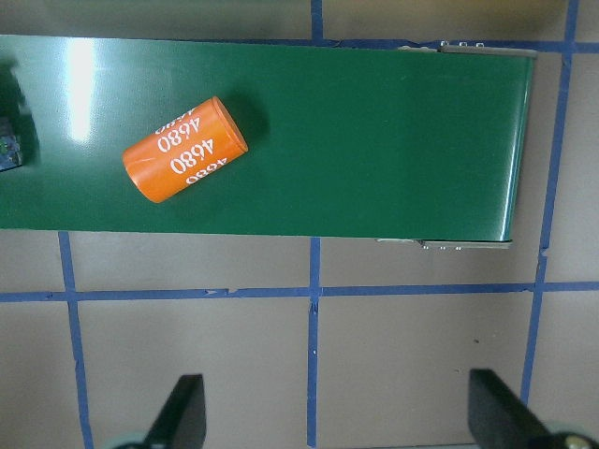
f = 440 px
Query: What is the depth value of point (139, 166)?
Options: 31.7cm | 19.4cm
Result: 31.7cm
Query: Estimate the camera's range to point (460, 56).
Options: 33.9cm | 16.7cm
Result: 33.9cm
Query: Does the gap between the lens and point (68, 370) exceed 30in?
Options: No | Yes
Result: No
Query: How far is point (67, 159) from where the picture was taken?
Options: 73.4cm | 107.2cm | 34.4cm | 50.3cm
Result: 34.4cm
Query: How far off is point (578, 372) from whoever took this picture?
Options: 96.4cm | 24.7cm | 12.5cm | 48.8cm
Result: 48.8cm
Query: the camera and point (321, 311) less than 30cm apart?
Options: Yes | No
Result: No
